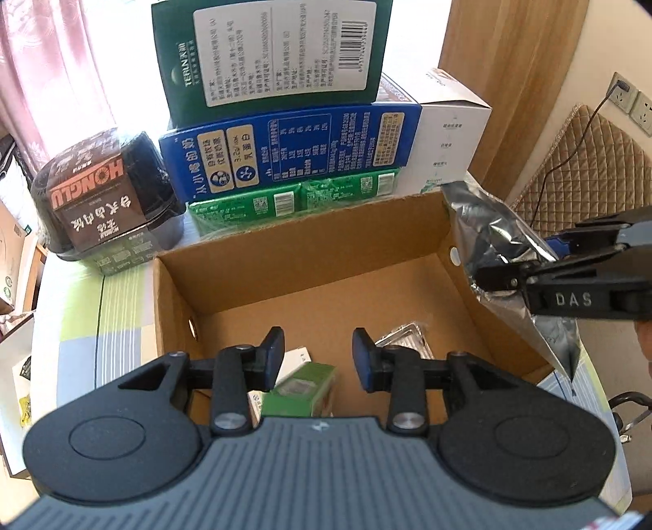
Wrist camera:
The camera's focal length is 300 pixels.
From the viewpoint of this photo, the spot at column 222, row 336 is 12.9 inches away.
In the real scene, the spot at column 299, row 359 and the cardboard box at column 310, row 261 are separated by 4.1 inches, point to point.
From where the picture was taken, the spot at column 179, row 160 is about 10.5 inches away.
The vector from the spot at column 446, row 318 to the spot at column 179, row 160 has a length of 14.0 inches.
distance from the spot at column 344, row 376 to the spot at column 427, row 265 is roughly 7.4 inches
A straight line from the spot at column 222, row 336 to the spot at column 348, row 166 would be 9.6 inches long.
